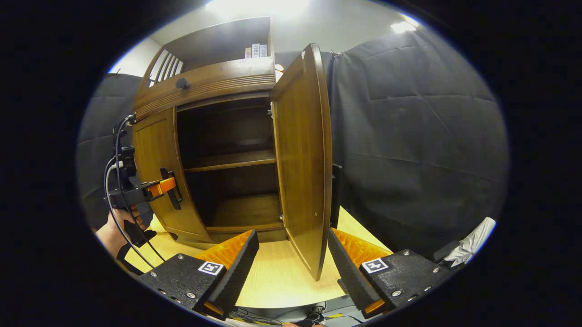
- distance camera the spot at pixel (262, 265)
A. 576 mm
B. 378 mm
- B
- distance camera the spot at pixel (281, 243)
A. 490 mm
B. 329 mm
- A
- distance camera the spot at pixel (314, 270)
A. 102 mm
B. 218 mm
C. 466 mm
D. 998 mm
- B
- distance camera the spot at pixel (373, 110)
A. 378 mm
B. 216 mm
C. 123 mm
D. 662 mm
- D
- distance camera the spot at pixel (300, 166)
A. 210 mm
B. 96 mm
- A
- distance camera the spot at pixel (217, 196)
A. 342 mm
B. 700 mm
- B
